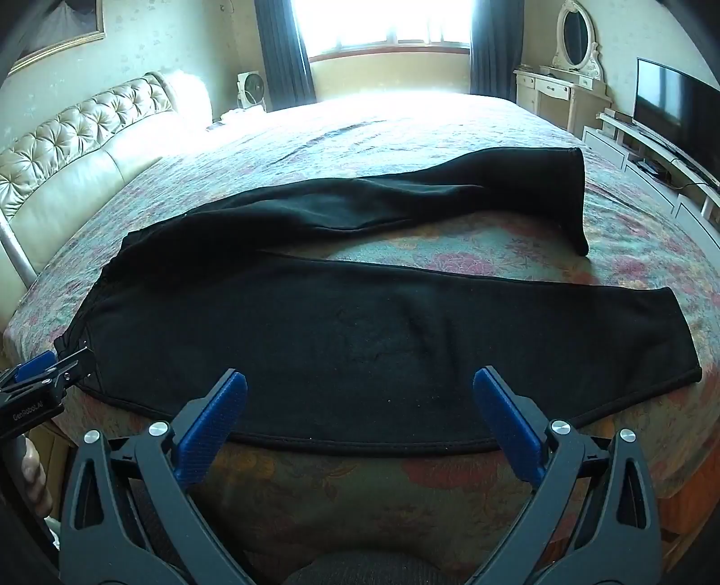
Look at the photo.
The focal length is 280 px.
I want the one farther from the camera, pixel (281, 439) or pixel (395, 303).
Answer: Pixel (395, 303) is further away.
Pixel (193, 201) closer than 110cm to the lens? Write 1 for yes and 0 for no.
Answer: 1
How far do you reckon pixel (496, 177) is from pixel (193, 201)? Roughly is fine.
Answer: My estimate is 57cm.
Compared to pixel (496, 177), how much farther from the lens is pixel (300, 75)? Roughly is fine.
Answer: It's 197cm farther away.
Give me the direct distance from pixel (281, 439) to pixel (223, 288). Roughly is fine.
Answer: Straight line: 18cm.
